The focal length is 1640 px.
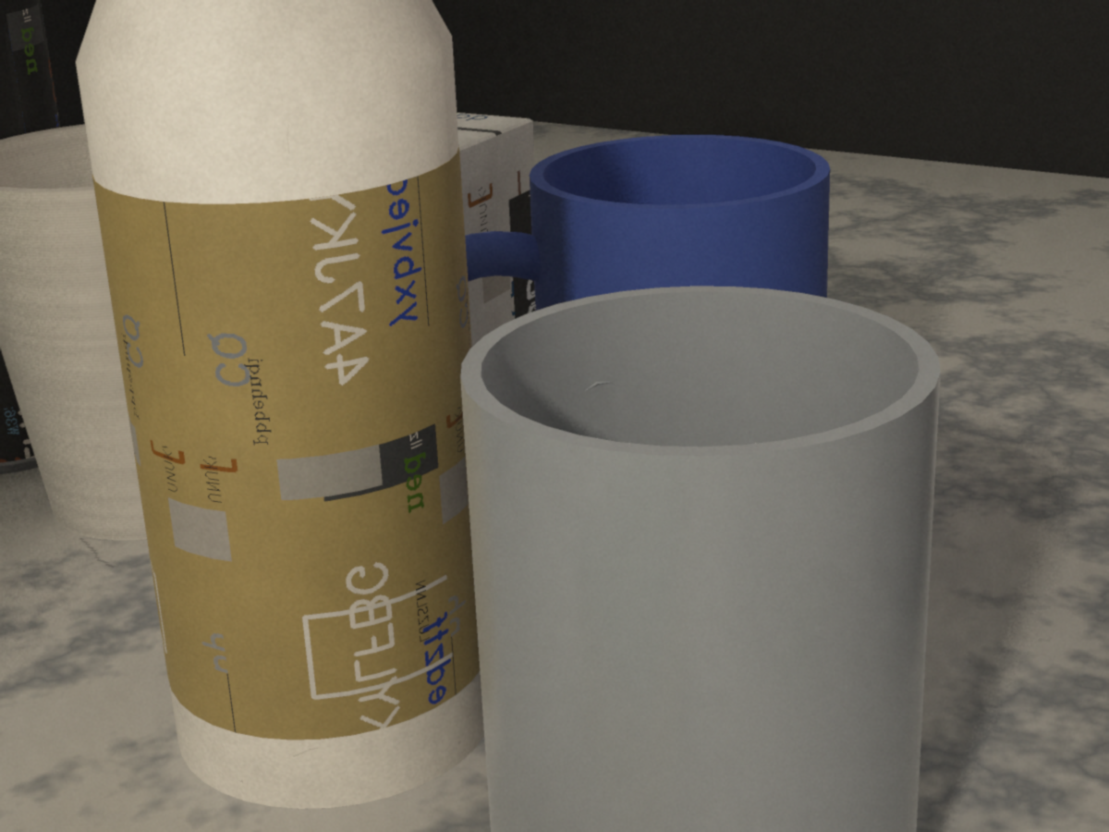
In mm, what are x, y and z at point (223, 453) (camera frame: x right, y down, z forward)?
(-56, 6, 277)

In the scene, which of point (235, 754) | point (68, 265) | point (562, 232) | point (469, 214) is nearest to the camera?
point (235, 754)

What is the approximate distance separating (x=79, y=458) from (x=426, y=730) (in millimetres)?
140

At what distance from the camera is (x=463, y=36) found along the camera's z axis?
2.773ft

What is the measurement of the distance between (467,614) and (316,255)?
0.262ft

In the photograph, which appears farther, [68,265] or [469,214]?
[469,214]

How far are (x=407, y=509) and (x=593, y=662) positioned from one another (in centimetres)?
7.0

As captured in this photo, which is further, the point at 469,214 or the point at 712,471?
the point at 469,214

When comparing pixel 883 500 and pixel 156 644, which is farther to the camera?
pixel 156 644

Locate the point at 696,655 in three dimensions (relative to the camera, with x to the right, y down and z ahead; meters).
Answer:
(0.019, 0.033, 0.223)

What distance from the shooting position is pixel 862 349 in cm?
26.1

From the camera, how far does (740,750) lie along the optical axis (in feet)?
0.751

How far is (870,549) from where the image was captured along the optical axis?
0.737 feet

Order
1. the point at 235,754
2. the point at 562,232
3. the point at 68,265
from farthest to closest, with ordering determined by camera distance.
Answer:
the point at 68,265 > the point at 562,232 > the point at 235,754

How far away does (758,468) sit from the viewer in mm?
213

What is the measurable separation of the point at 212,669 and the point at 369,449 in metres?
0.053

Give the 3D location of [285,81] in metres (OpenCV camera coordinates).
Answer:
(-0.041, -0.051, 0.253)

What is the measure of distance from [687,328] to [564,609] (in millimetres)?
67

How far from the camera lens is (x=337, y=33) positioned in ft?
0.842

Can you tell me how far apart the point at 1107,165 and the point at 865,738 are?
1.683ft

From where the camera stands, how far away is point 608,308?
27.2 centimetres

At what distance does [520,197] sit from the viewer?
503 millimetres

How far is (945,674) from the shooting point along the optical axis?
337mm
